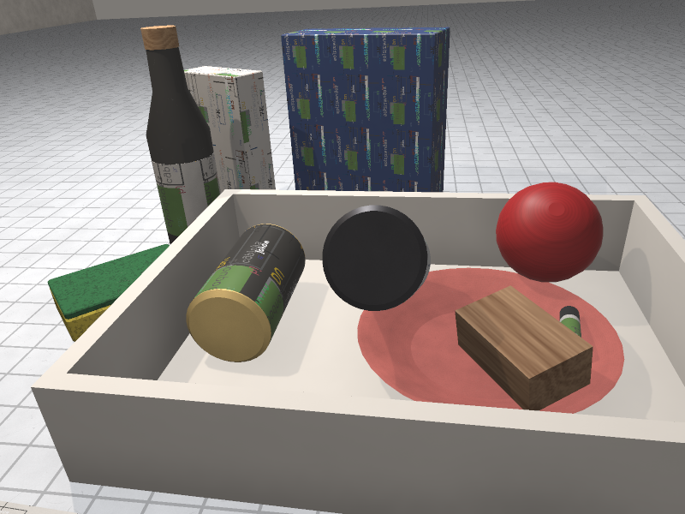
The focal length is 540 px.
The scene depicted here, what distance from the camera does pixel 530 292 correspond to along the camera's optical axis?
0.455 m

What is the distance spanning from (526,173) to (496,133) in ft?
0.706

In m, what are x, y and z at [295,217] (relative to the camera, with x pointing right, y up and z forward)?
(-0.047, 0.040, 0.541)

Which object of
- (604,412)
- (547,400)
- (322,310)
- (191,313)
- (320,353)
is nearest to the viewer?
(547,400)

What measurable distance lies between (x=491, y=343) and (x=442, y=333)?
9.3cm

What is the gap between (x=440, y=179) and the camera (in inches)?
24.50

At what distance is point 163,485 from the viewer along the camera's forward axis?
0.315 metres

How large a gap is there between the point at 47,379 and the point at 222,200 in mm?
264

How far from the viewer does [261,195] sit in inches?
21.10

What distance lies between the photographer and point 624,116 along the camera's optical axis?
1.014 m

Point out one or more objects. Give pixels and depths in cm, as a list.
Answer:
- box (367, 108): 57.2 cm
- block (524, 349): 33.0 cm
- can (247, 294): 38.9 cm

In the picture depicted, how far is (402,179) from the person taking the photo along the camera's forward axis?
59.3cm

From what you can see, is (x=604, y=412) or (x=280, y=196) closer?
(x=604, y=412)

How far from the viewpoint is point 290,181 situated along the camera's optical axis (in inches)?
30.99

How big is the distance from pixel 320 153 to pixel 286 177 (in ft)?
0.627

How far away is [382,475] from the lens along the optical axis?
0.280 metres

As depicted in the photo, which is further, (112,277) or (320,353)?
(112,277)

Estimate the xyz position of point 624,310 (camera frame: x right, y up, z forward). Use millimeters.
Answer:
(238, -45, 454)
